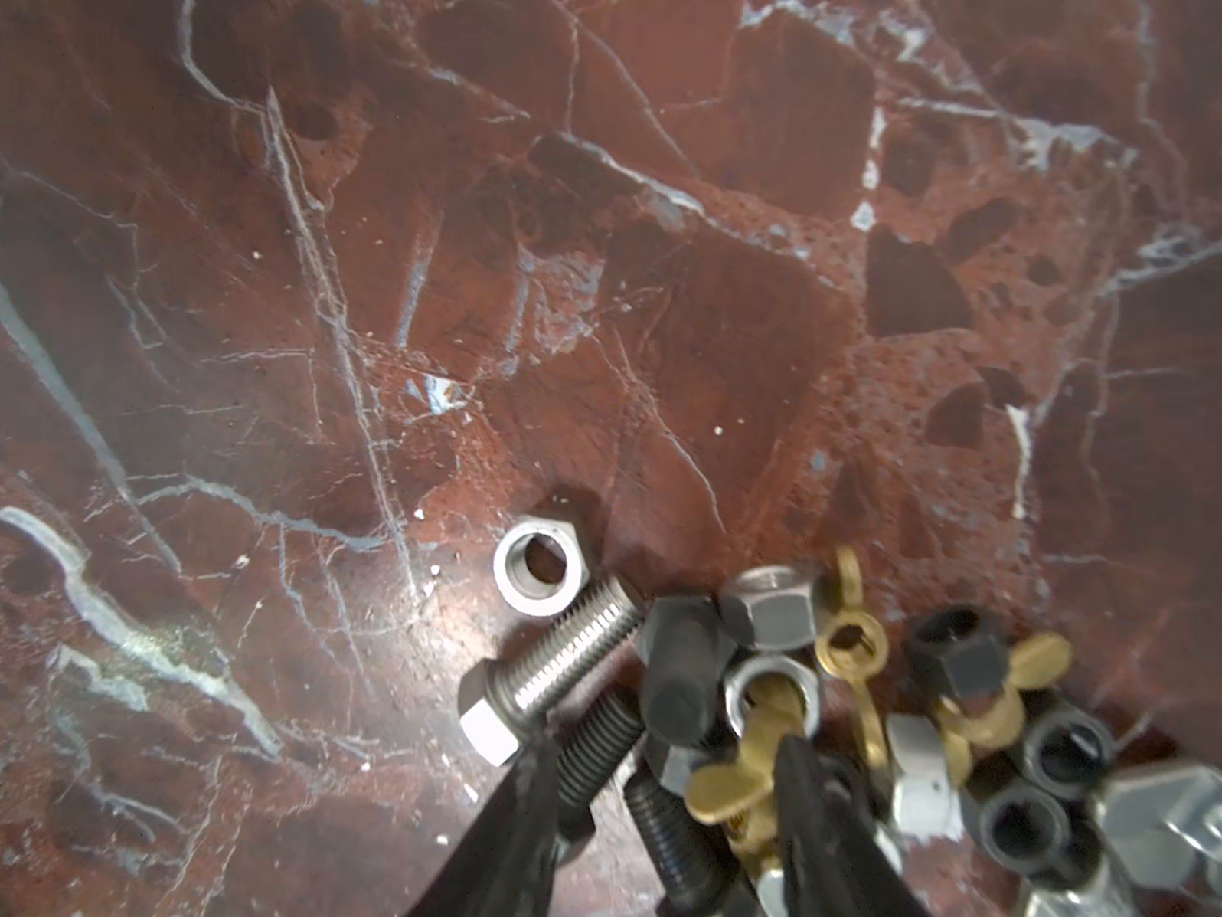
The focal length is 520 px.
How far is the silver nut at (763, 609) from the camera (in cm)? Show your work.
Real size ≈ 2.6 cm
Edges: (721, 614), (832, 602)
Size in the image = √((832 - 721)² + (614 - 602)²) = 112 px
Depth = focal length × real size / size in the image = 520 × 2.6 / 112 = 12.1 cm
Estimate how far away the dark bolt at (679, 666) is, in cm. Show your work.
Real size ≈ 3.5 cm
Edges: (659, 737), (700, 595)
Size in the image = √((700 - 659)² + (737 - 595)²) = 148 px
Depth = focal length × real size / size in the image = 520 × 3.5 / 148 = 12.3 cm
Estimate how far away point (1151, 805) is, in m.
0.120
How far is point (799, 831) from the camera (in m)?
0.079
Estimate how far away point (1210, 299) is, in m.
0.125
